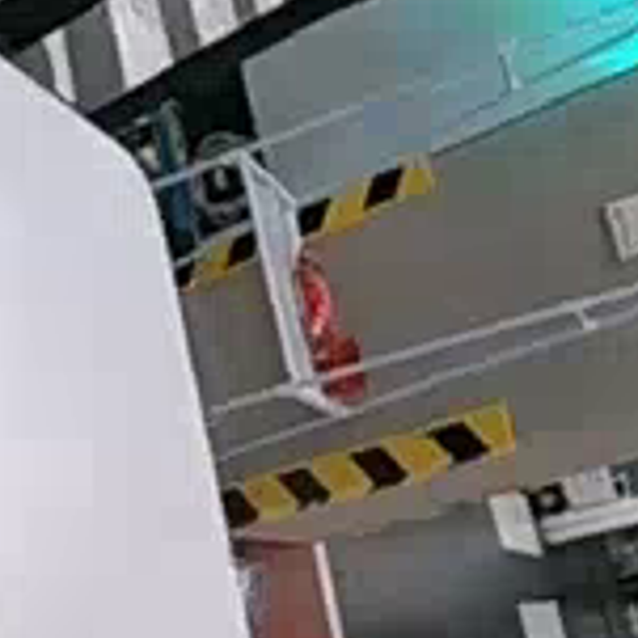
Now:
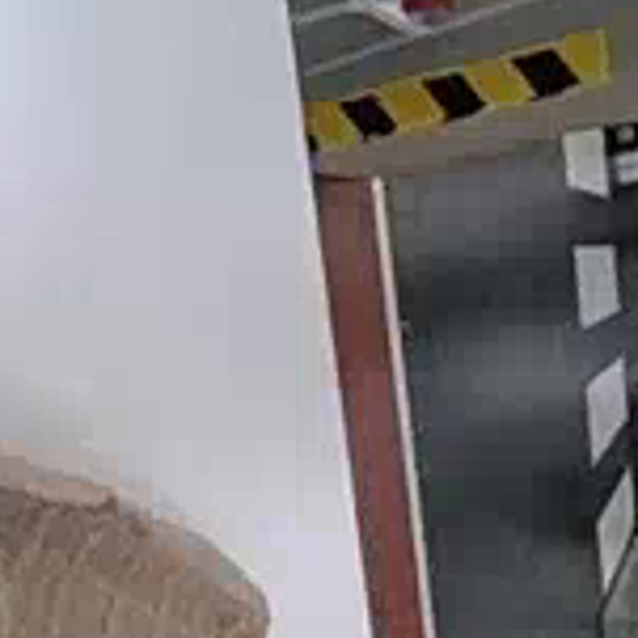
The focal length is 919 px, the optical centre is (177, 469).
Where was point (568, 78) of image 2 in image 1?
[479, 446]
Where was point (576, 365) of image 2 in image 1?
out of view
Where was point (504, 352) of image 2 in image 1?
out of view
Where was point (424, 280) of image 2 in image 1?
out of view
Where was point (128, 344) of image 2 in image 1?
out of view
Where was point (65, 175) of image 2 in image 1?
out of view
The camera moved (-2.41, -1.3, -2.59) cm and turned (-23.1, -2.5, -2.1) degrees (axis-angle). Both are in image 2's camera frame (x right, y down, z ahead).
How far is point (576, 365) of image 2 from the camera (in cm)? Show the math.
In image 1: out of view, so can't triangulate
Depth by eye ≈ 583.2 cm
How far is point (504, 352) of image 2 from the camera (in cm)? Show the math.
In image 1: out of view, so can't triangulate
Depth by eye ≈ 426.6 cm
